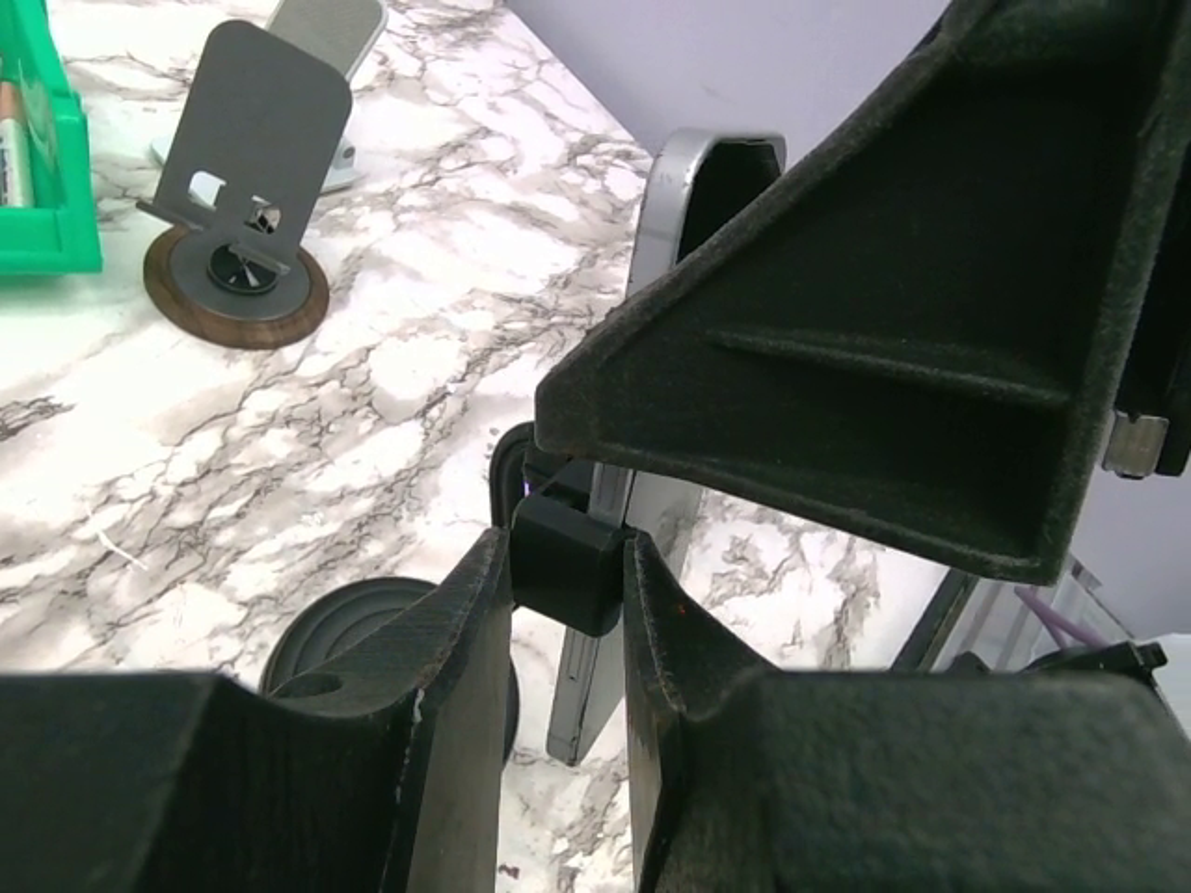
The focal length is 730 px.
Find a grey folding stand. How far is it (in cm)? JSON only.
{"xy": [229, 274], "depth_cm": 39.3}
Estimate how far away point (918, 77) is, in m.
0.08
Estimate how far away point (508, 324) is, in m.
0.49
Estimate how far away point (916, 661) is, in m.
0.50
